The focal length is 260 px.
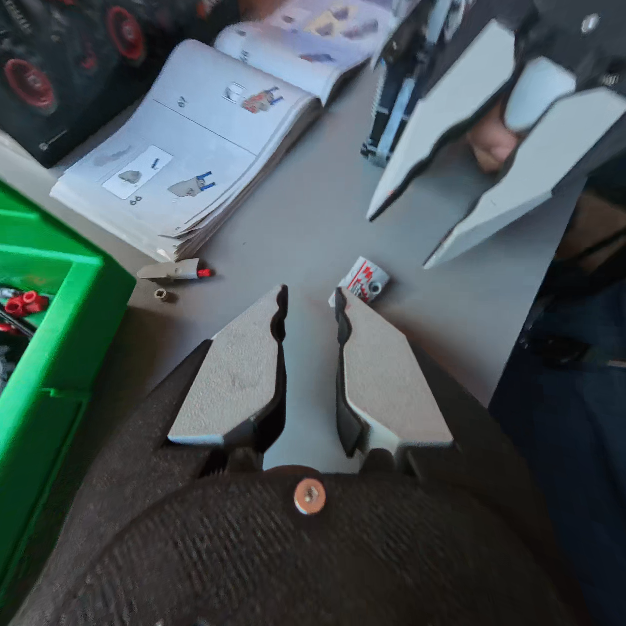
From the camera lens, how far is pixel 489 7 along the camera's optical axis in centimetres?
12.5

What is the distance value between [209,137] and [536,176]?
226 mm

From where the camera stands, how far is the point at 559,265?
1.058 feet

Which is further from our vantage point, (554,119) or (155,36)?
(155,36)

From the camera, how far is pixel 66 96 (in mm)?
197

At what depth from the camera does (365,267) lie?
0.17 m

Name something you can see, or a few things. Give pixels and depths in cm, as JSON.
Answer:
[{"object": "small tan bush", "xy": [162, 294], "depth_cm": 17.5}, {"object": "dark lego assembly", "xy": [389, 101], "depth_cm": 17.9}, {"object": "red pin", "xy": [204, 273], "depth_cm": 17.5}, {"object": "black box", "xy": [67, 67], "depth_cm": 19.0}, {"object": "green bin", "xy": [64, 338], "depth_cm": 11.2}, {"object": "open instruction booklet", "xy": [189, 135], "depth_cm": 21.7}]

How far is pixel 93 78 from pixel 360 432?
0.31 metres

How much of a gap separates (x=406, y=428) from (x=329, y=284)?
0.13 meters

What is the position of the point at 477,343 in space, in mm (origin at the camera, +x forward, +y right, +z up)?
(170, 106, -20)

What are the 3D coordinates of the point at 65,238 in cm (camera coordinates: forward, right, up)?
(11.2, -10.5, 3.2)

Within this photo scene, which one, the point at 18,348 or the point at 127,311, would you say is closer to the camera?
the point at 18,348

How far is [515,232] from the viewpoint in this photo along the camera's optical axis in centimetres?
20.2

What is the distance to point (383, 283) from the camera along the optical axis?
0.561 ft

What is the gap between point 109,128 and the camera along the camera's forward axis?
227 mm

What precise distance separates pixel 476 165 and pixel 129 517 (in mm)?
299

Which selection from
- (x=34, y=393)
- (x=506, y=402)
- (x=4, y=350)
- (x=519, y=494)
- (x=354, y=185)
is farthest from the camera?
(x=506, y=402)

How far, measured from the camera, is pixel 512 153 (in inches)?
5.19
